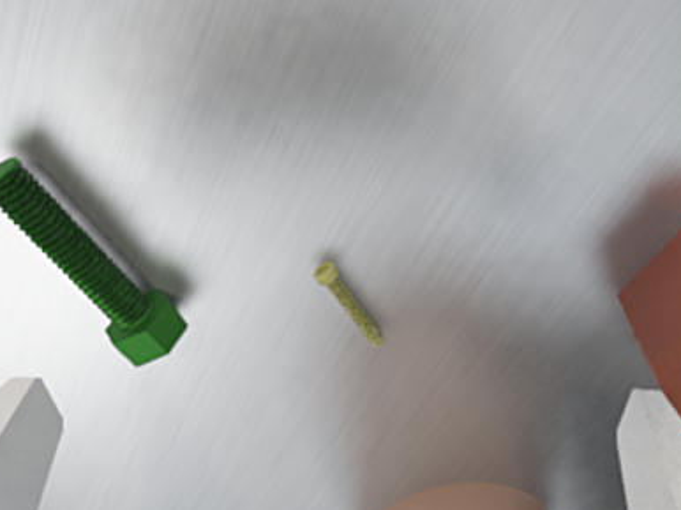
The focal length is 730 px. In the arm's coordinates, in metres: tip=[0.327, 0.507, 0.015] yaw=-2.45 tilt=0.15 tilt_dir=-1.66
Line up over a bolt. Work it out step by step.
Bolt: pixel (348, 302)
Where the gripper would land: (338, 291)
Error right in the image: about 0.002 m
Error up in the image: about -0.003 m
Image right, in the arm's axes = (cos(yaw), sin(yaw)) = (cos(-2.45), sin(-2.45)) = (-0.770, -0.638)
Image up, in the arm's axes = (-sin(yaw), cos(yaw)) = (0.638, -0.770)
Move = error right * image right + error up * image up = 0.002 * (-0.770, -0.638) + (-0.003) * (0.638, -0.770) = (-0.003, 0.001) m
New position = tip + move = (0.327, 0.507) + (-0.003, 0.001) = (0.324, 0.508) m
Length of the move = sqrt((-0.003)^2 + 0.001^2) = 0.003 m
Already lined up (within 0.02 m)? 0.003 < 0.02, so yes
